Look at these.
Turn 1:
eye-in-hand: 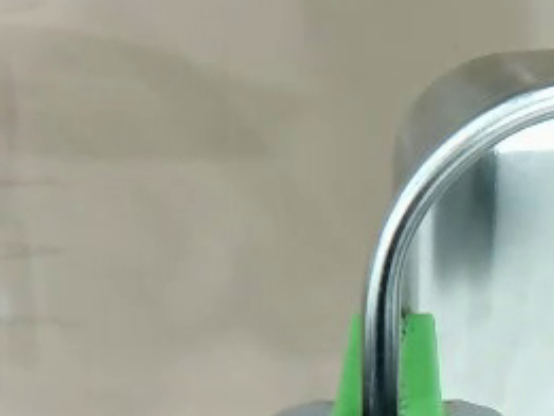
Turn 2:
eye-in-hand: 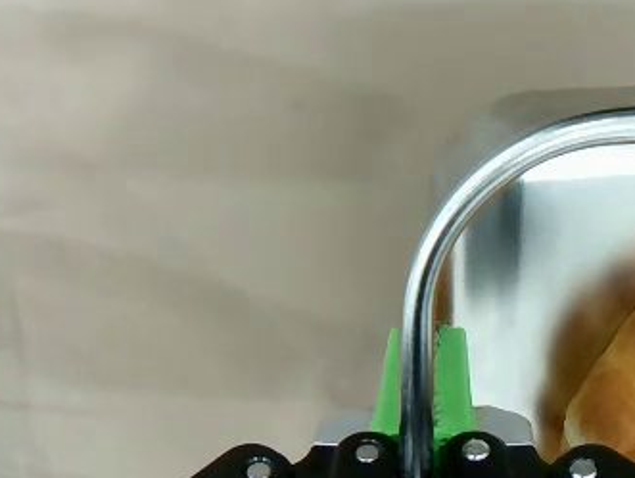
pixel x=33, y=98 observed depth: 22 cm.
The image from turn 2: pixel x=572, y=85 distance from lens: 21 cm.
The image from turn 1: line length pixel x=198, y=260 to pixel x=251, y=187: 4 cm.
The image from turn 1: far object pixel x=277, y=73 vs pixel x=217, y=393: Pixel x=217, y=393.
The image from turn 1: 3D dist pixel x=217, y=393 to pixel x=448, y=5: 22 cm.
